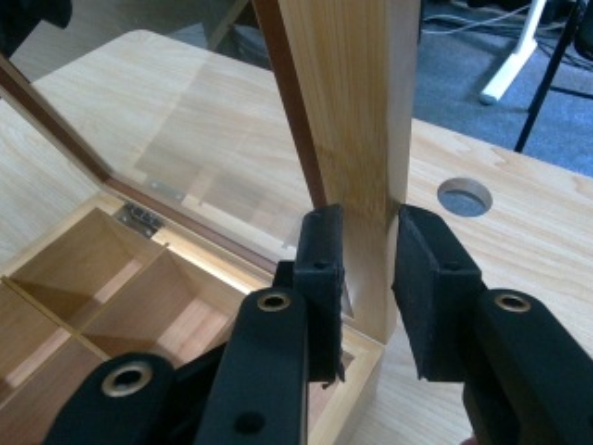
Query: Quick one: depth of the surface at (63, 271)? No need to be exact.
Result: It's 291 mm away.
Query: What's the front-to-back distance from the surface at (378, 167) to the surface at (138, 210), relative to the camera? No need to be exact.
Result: 201 mm more distance.
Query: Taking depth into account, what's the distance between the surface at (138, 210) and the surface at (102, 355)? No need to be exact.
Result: Looks like 102 mm.
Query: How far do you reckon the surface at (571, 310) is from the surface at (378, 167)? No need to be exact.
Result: Straight line: 282 mm.
